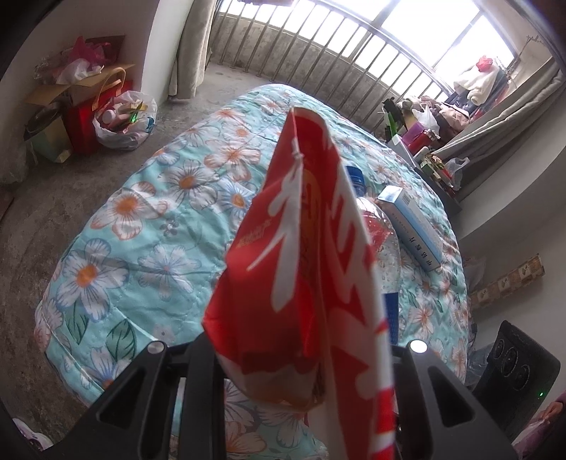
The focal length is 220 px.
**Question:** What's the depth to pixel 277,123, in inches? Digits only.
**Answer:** 13.7

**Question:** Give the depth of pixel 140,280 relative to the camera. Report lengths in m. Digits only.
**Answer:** 0.142

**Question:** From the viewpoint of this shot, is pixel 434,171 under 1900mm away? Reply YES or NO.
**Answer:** YES.

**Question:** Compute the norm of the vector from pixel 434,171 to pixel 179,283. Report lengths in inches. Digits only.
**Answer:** 48.9

